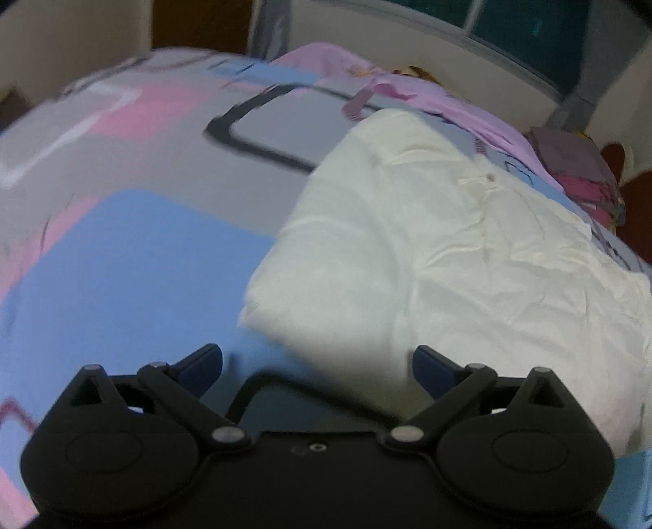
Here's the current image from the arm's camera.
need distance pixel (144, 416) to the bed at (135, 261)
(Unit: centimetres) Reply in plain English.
The real-world distance between pixel (144, 416) and the bed at (135, 261) is approximately 17.0 centimeters.

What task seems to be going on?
Handling or folding bedding

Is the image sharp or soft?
Soft and slightly blurry

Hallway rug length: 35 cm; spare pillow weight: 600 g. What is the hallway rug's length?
35 cm

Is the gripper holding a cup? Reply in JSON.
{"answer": "no"}

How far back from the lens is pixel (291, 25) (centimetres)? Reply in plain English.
The estimated depth of pixel (291, 25) from the camera is 131.6 centimeters.

